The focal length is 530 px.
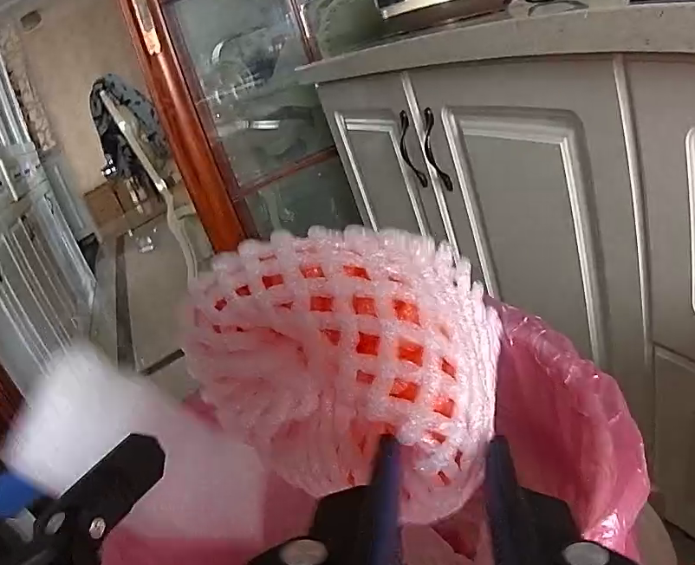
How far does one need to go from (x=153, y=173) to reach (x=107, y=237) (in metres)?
2.674

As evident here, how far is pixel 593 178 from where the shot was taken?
19.98 inches

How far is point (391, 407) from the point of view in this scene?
13.5cm

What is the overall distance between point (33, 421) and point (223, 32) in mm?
1172

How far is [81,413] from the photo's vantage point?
0.164 metres

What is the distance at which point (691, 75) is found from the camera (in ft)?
1.112

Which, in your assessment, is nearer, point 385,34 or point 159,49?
point 159,49

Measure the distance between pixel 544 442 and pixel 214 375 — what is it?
0.180m

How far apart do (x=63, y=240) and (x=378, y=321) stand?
10.710 ft

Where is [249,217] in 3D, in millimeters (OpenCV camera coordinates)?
(-239, -158, 1271)

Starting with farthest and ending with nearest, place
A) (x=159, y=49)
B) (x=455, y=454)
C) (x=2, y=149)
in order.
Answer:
1. (x=2, y=149)
2. (x=159, y=49)
3. (x=455, y=454)

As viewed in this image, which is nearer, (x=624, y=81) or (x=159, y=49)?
(x=624, y=81)

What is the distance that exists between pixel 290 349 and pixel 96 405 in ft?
0.259

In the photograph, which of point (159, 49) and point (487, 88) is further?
point (159, 49)

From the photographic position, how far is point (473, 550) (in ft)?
1.050

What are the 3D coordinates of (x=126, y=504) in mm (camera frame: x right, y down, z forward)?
(-76, 71, 156)

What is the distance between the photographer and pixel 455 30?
561mm

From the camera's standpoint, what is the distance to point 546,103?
1.698 feet

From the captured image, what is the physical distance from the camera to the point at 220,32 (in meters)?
1.128

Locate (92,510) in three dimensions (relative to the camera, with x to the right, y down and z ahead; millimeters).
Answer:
(-82, 67, 141)

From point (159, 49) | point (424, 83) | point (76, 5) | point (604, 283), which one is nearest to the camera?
point (604, 283)

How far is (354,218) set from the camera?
1.395 metres

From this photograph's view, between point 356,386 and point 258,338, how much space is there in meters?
0.032
